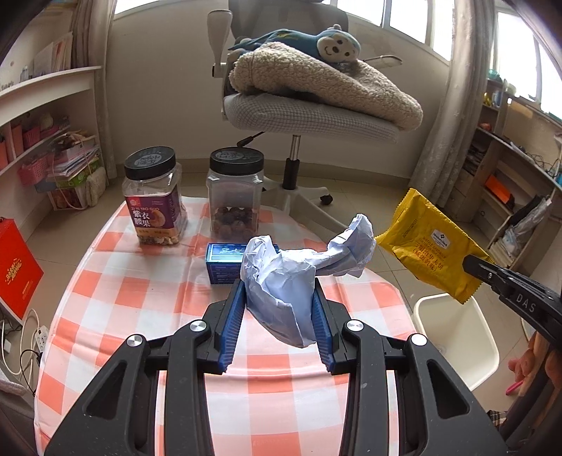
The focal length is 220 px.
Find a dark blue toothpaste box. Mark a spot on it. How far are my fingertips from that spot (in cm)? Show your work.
Where the fingertips would meet: pixel (276, 288), depth: about 13.1 cm
Dark blue toothpaste box: pixel (223, 259), depth: about 29.8 cm
Forward = object depth - fingertip depth = 29.8 - 13.1 = 16.7 cm
Right of the fingertips: about -7.5 cm
Down from the fingertips: about 0.3 cm
Straight-line distance = sqrt(forward^2 + right^2 + down^2) = sqrt(16.7^2 + (-7.5)^2 + 0.3^2) = 18.3 cm
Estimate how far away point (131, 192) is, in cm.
29.0
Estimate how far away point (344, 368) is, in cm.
6.1
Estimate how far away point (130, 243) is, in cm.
36.4
